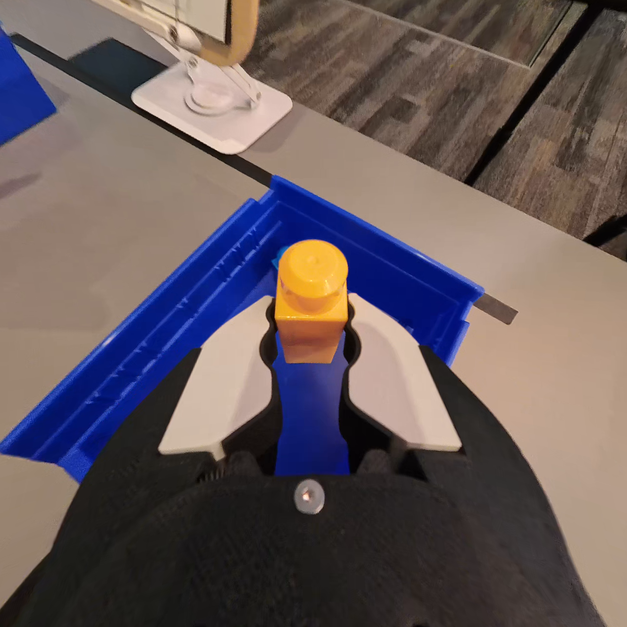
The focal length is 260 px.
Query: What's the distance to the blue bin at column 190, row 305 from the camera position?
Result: 23.2 cm.
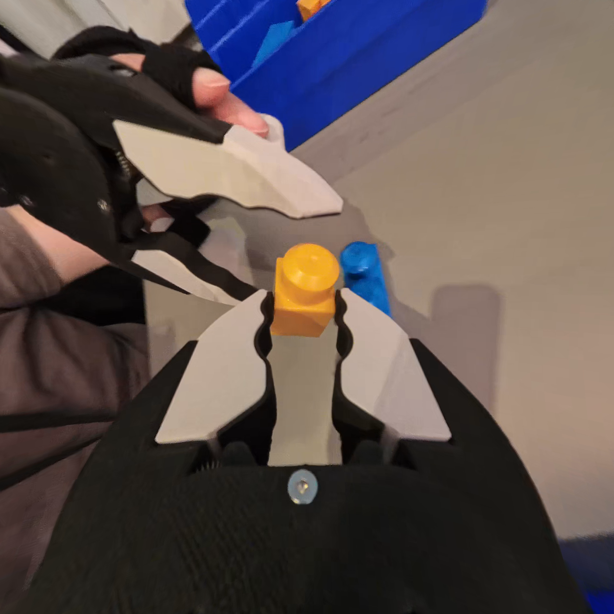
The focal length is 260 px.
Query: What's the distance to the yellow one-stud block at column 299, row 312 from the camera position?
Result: 12.8 cm.
